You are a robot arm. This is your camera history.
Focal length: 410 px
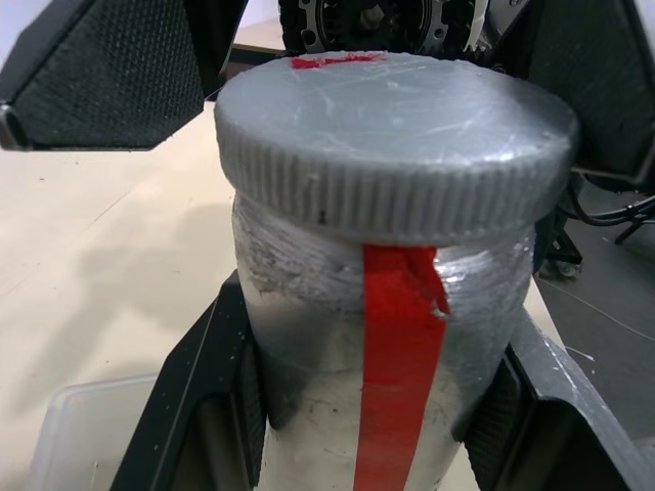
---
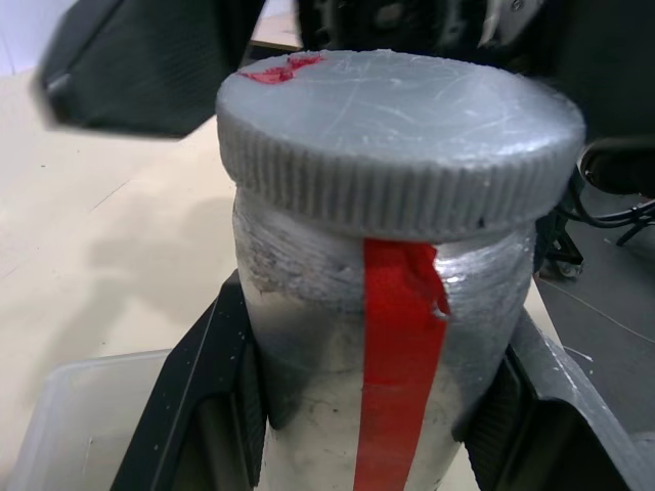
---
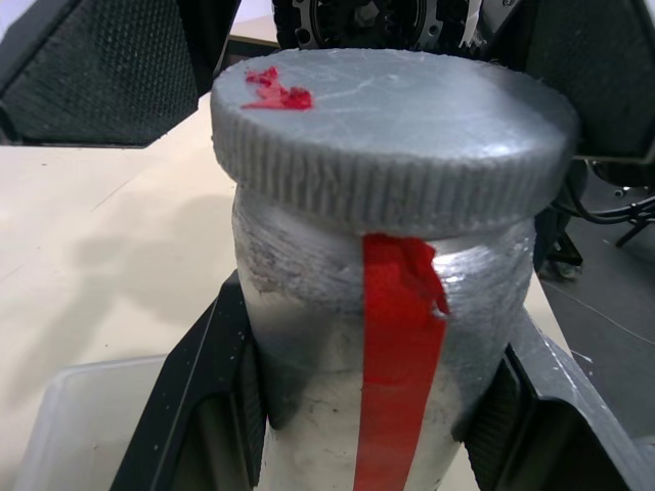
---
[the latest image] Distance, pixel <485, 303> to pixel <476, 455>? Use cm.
3.2 cm
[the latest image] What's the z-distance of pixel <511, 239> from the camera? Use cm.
5.6 cm
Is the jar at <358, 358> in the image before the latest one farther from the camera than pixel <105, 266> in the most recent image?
no
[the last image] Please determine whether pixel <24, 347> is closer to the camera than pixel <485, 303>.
no
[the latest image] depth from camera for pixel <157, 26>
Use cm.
6.3 cm
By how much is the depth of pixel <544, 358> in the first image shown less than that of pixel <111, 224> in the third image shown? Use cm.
27.4 cm
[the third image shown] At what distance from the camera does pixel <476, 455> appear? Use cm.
7.0 cm
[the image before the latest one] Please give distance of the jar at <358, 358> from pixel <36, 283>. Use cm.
29.7 cm
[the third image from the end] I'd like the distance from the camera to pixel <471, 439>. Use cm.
7.2 cm
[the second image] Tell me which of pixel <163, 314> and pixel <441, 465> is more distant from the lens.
pixel <163, 314>
